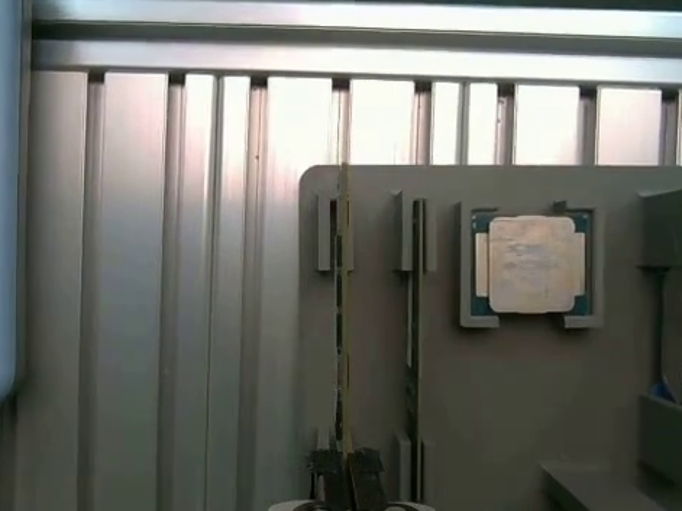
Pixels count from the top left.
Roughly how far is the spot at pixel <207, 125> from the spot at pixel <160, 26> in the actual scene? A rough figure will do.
5 cm
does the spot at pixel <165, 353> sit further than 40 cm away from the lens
no
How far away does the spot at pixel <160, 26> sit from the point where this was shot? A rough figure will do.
27 cm
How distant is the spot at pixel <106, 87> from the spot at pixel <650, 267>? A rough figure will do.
27 cm
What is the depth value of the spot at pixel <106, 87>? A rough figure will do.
27 cm
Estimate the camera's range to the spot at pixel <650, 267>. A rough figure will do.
27 cm
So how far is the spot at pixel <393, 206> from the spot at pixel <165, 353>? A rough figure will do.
13 cm
